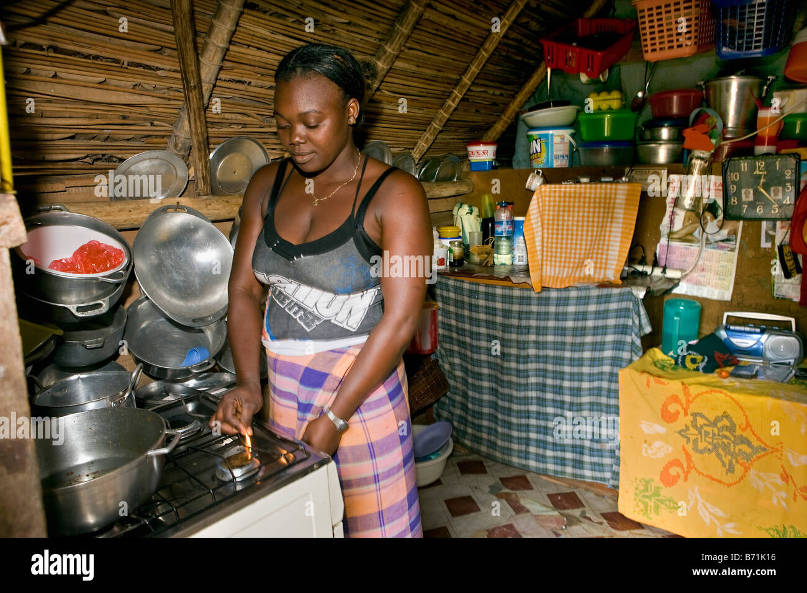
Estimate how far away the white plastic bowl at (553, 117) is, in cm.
336.7
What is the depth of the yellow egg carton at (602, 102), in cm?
335.7
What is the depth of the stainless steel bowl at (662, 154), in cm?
289.6
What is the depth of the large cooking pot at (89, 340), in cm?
204.3
